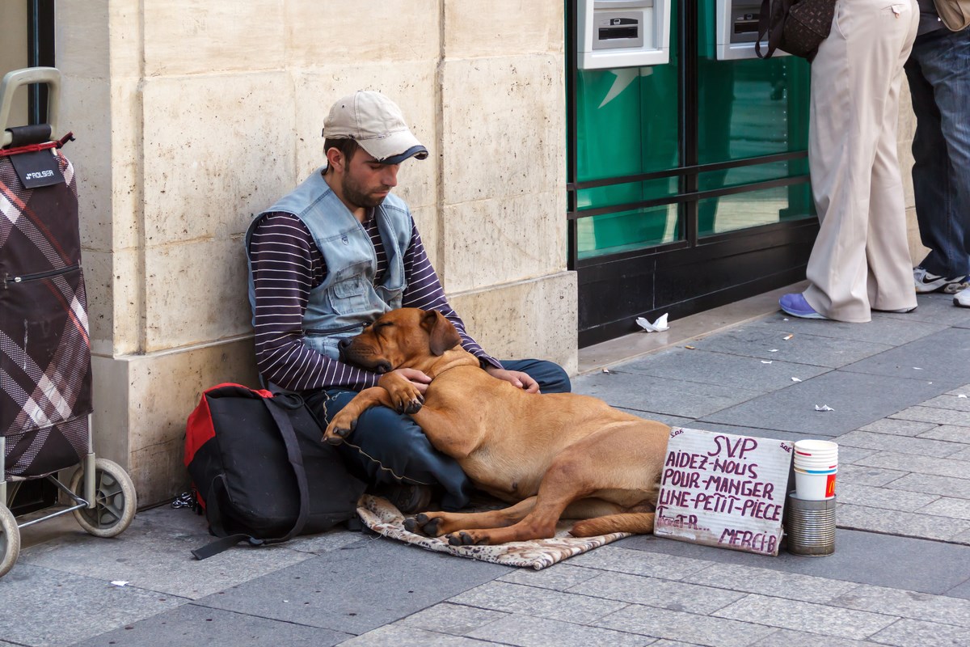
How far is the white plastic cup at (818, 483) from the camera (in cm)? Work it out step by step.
Edge pixels: (795, 485), (835, 485)
True size ≈ 13.0 cm
Size in pixels = 835 - 795 = 40 px
Focal length ≈ 2480 px
Depth = focal length · true size / size in pixels = 2480 · 13.0 / 40 = 806.0 cm
